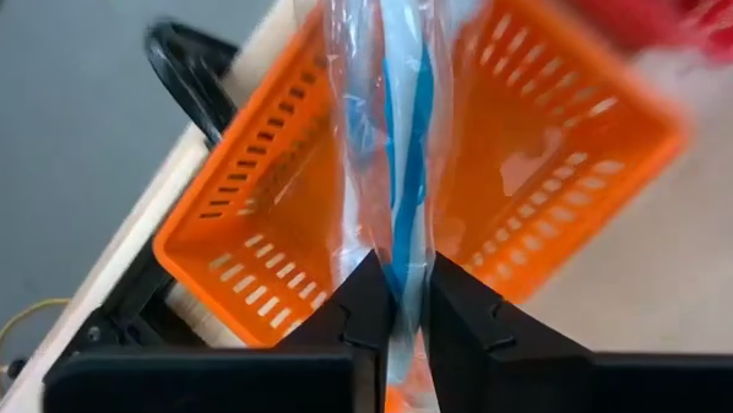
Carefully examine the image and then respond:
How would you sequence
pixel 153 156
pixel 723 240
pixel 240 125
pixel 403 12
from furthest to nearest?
pixel 153 156, pixel 723 240, pixel 240 125, pixel 403 12

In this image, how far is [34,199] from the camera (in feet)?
4.271

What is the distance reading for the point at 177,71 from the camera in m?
0.153

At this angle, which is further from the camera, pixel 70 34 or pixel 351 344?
pixel 70 34

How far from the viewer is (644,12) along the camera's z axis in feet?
0.393

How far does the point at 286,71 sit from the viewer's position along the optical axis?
0.132 metres

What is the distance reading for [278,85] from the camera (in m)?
0.135

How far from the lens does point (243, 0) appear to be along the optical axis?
105.8cm

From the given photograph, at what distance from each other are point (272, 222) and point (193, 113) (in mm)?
64

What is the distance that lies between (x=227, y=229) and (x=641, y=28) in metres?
0.174

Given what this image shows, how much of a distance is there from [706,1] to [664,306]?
0.117 m

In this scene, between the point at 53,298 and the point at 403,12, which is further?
the point at 53,298

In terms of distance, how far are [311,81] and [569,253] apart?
105mm

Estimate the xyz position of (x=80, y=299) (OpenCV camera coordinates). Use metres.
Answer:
(-0.152, 0.050, 0.210)

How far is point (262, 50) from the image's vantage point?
18.4 cm

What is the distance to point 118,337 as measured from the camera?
199mm

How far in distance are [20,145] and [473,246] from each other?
1640mm

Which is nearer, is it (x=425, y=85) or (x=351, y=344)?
(x=351, y=344)

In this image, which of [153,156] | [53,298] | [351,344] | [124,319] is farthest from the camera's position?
[53,298]

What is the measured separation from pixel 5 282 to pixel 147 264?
1.651m

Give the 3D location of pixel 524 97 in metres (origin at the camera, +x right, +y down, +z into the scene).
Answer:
(0.061, -0.043, 0.154)

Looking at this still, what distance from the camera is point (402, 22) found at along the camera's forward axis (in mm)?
83

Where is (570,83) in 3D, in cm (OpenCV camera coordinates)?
(6.5, -3.9, 12.5)
